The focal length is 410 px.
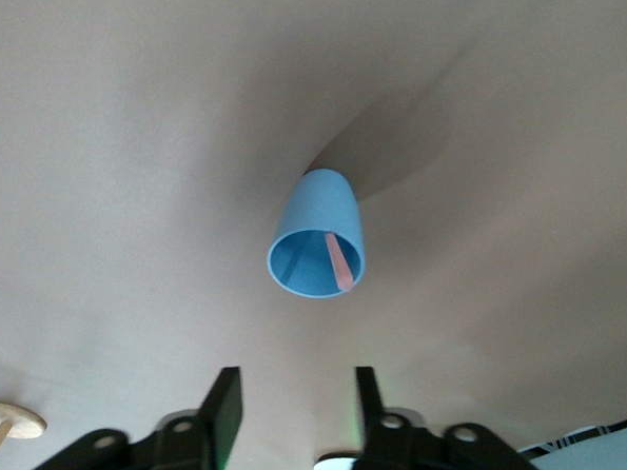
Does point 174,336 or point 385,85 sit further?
point 174,336

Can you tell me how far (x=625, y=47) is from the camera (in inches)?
11.67

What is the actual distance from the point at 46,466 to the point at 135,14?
1.028ft

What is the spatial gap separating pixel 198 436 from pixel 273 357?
1.635ft

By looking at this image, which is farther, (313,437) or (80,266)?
(313,437)

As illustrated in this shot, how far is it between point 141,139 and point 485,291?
0.405m

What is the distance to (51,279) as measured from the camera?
51.5 centimetres

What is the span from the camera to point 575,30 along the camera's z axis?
292 millimetres

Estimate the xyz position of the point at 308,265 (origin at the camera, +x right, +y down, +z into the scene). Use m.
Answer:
(-0.004, 0.026, 0.355)

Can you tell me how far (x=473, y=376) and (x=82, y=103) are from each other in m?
0.596

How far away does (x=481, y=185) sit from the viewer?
1.258ft

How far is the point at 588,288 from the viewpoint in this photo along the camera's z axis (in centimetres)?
45.9

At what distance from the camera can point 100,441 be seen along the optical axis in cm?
10.7

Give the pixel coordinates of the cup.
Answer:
(314, 230)

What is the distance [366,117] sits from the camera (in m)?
0.349

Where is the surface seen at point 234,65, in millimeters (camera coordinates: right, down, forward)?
(-63, -136, 329)

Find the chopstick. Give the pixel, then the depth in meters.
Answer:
(338, 261), 0.329 meters

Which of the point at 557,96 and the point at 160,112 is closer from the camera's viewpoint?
the point at 557,96

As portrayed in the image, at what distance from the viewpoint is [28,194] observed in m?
0.430
